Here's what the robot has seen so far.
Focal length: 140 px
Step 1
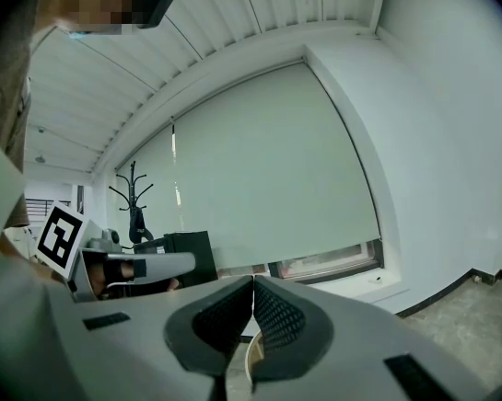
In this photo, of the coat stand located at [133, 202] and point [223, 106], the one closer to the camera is the coat stand located at [133, 202].
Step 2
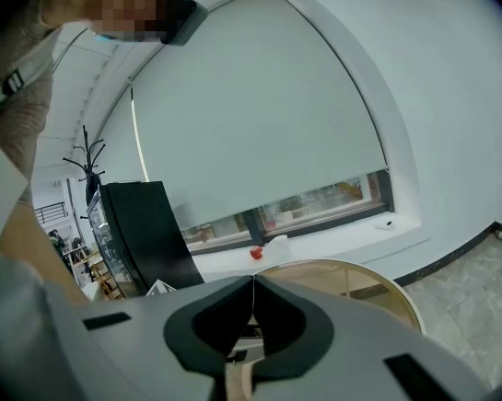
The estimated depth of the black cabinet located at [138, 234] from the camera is 2 ft.
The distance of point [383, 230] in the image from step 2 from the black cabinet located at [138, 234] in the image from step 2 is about 4 ft.
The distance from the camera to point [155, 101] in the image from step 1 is 4 ft.
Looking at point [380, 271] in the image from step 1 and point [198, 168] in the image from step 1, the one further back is point [198, 168] in the image from step 1.
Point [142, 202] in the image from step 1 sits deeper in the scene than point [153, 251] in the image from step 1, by 3 ft.
